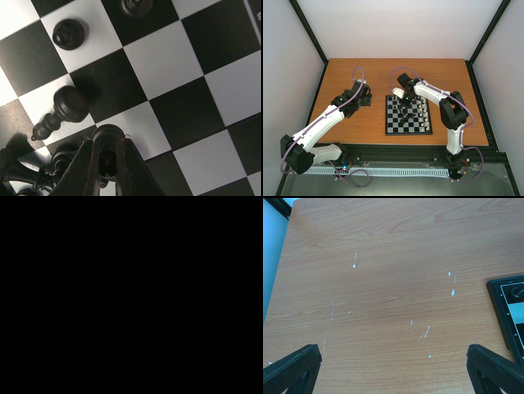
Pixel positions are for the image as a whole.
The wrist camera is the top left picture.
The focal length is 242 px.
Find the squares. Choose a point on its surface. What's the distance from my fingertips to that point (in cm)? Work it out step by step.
Where the fingertips would meet: at (106, 151), depth ≈ 9.5 cm
Squares: at (171, 60), depth ≈ 12.4 cm
Ahead = object depth − fingertip depth = 12.4 − 9.5 = 2.9 cm
Right of the fingertips ≈ 3.4 cm
Down from the fingertips ≈ -3.7 cm
Total distance = √(ahead² + right² + down²) = √(2.9² + 3.4² + (-3.7)²) = 5.8 cm
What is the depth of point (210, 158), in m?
0.13
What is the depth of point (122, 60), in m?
0.12
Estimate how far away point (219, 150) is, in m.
0.13
